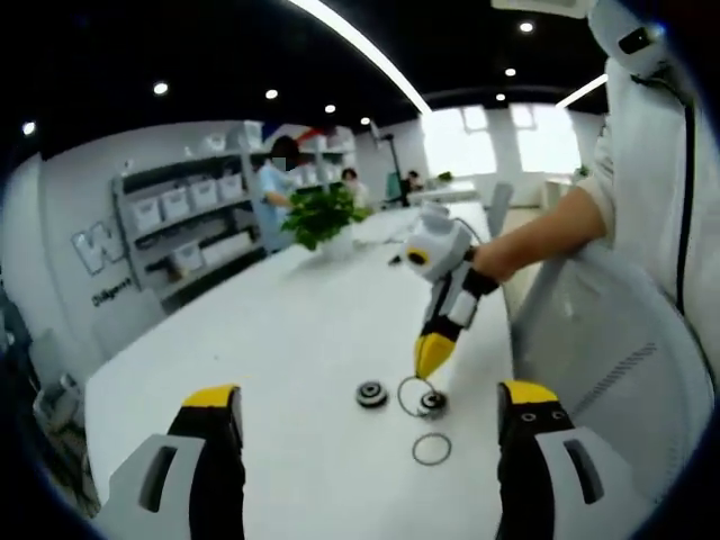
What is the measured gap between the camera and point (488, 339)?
0.36 m

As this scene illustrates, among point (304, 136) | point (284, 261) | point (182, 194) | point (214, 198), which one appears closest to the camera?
point (284, 261)

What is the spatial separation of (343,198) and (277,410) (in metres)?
0.79

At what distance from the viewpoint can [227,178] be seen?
195.4 cm

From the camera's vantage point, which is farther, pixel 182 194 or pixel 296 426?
pixel 182 194

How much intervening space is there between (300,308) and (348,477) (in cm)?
47.8

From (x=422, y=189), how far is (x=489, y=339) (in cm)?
422.5

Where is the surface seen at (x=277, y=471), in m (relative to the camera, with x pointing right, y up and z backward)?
(-0.108, -0.240, -0.205)

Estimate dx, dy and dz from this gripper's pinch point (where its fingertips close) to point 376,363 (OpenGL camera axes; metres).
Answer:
(0.014, -0.085, -0.259)

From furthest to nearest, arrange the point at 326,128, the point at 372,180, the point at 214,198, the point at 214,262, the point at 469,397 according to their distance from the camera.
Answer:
1. the point at 372,180
2. the point at 326,128
3. the point at 214,262
4. the point at 214,198
5. the point at 469,397

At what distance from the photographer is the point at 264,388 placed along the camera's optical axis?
1.169 feet

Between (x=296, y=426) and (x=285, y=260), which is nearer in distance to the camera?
(x=296, y=426)

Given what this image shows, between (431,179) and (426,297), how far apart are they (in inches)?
165.41

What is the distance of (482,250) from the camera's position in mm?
268

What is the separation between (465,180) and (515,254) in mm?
5186

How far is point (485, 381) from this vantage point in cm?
28.1

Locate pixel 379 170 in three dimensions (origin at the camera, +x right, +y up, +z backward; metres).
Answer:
(0.323, 2.451, -5.177)

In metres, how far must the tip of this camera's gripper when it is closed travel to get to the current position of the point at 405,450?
0.18

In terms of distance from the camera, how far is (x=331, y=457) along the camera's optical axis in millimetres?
225

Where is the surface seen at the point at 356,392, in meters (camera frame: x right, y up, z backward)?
(-0.014, -0.171, -0.325)

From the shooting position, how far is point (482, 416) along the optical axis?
23.3cm

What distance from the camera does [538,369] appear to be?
252mm

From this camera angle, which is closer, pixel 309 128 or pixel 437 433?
pixel 437 433

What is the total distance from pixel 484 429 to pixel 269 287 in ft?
2.68

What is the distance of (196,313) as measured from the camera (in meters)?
0.76

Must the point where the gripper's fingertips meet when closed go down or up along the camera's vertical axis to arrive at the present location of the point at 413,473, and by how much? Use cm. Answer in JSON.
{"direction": "down", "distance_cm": 15.3}

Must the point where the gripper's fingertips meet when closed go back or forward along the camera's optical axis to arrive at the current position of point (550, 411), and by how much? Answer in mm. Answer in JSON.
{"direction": "back", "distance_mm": 52}
